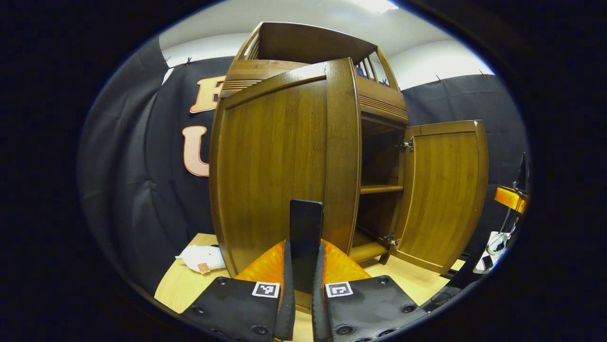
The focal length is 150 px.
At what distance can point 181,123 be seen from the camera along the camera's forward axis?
2.057 feet

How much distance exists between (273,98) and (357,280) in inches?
9.44

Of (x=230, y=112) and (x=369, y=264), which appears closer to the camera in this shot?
(x=230, y=112)

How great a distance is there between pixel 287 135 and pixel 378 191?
320 mm

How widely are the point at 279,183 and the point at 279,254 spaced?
3.97 inches

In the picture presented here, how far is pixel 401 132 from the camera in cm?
41.3

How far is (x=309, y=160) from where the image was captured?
168mm

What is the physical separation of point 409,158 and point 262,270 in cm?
48.8

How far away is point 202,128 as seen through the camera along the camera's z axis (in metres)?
0.666

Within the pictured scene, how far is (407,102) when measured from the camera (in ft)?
2.707

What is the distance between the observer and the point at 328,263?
8.9 cm

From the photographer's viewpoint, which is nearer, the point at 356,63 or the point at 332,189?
the point at 332,189

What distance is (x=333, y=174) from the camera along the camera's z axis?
0.493ft

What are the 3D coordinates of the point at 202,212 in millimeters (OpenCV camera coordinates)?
(-607, 260, 747)

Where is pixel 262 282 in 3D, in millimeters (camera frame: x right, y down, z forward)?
(-23, 69, 63)

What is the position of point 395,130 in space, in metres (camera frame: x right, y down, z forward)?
(0.324, -0.172, 0.440)

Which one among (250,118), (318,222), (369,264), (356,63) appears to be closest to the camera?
(318,222)

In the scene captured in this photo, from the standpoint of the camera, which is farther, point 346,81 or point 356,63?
point 356,63

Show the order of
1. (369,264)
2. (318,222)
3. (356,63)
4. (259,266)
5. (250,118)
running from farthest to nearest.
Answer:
1. (356,63)
2. (369,264)
3. (250,118)
4. (318,222)
5. (259,266)

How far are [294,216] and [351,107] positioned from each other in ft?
0.418

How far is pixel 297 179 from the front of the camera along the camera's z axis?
0.571ft

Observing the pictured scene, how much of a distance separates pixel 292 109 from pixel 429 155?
39.6 centimetres

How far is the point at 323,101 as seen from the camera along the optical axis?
0.157 metres
